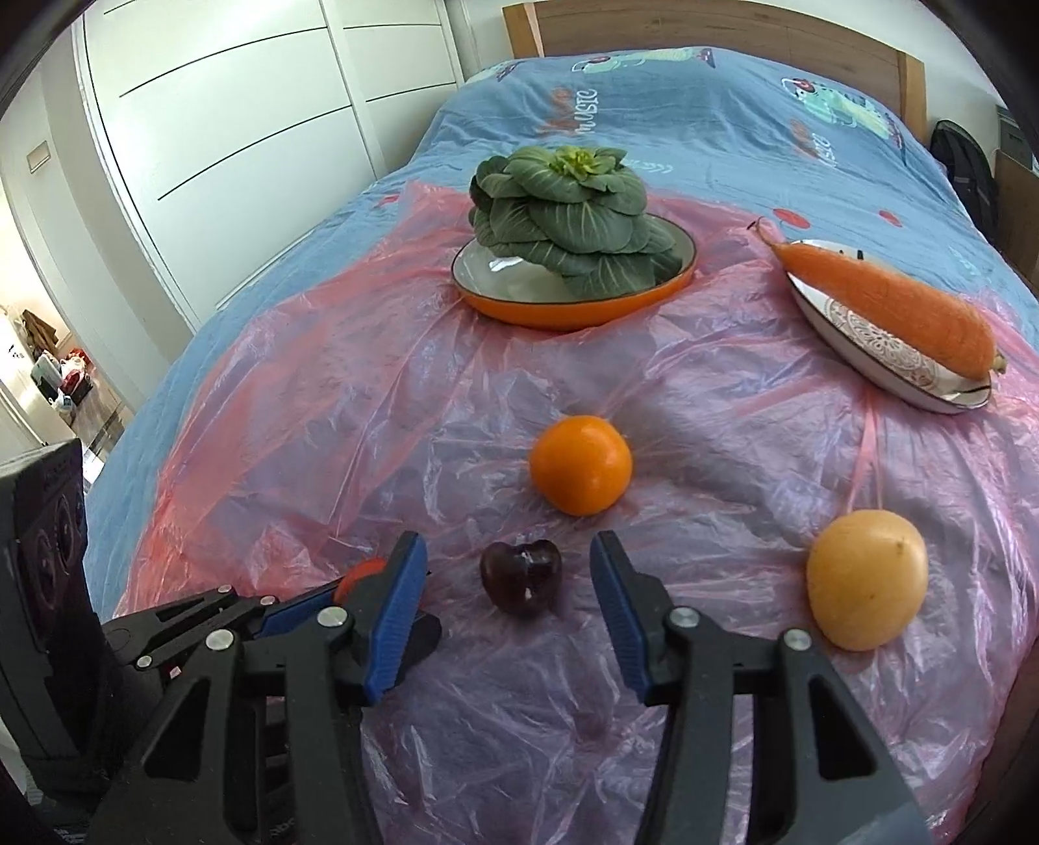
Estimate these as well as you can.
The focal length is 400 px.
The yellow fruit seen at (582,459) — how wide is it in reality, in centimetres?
3.6 centimetres.
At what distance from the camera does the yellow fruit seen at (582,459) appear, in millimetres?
140 millimetres.
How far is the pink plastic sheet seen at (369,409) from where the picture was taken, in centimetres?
19.3 centimetres.
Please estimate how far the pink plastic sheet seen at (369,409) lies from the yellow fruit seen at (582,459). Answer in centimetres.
11.2 centimetres.
